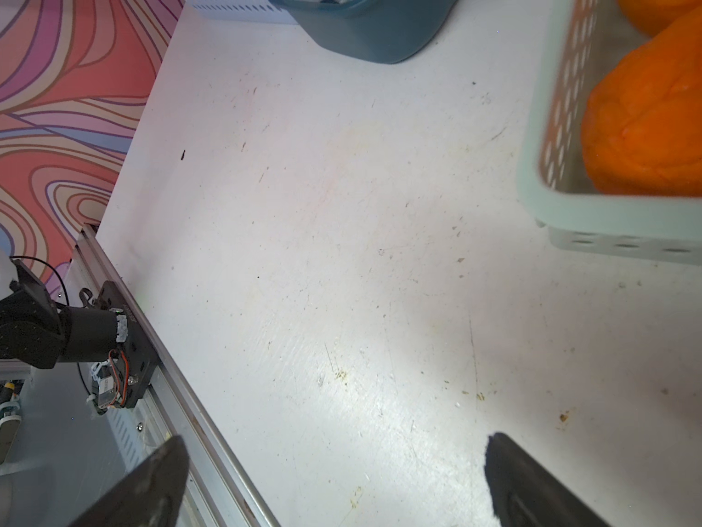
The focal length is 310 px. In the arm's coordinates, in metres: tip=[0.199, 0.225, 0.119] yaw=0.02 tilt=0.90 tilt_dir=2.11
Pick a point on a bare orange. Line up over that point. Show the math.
Bare orange: at (687, 110)
Spot straight below the gripper: (438, 414)
Offset right in the image ≈ 0.109 m
Offset up in the image ≈ 0.101 m
Image right, in the arm's axes = (cos(yaw), sin(yaw)) = (cos(0.02), sin(0.02)) = (1.000, 0.020)
Image up, in the arm's axes = (-sin(yaw), cos(yaw)) = (-0.020, 1.000)
Move = offset right × image right + offset up × image up = 0.109 × (1.000, 0.020) + 0.101 × (-0.020, 1.000) = (0.107, 0.103) m
Target = tip + move = (0.199, 0.225) + (0.107, 0.103) = (0.306, 0.328) m
Distance to move = √(0.107² + 0.103²) = 0.149 m
Lined up already (within 0.02 m)? 0.149 ≥ 0.02, so no
